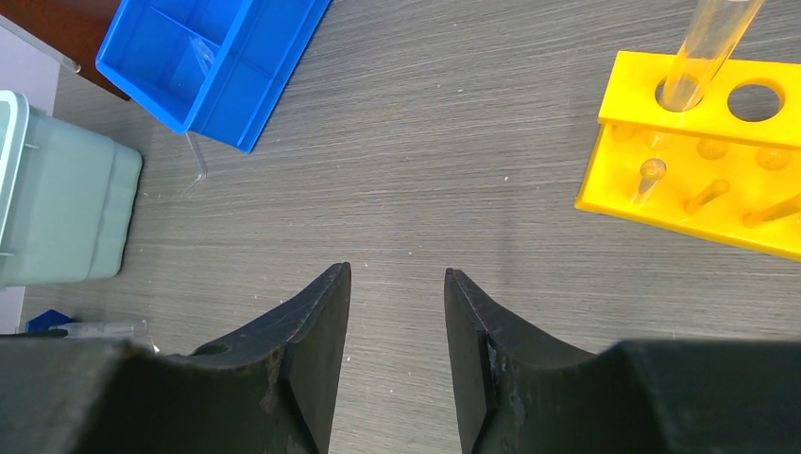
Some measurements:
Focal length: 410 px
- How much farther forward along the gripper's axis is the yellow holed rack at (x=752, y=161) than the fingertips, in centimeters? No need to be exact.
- About 11 centimeters along the axis.
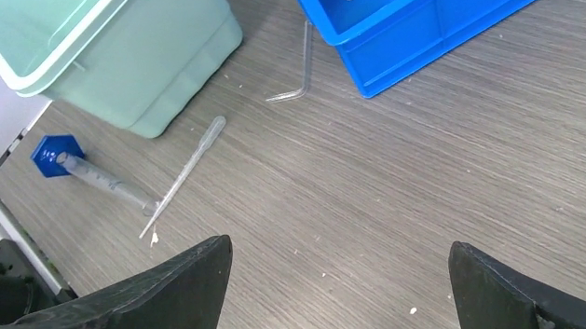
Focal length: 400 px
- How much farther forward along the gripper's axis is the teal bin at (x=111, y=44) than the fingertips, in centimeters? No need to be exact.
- About 25 centimeters along the axis.
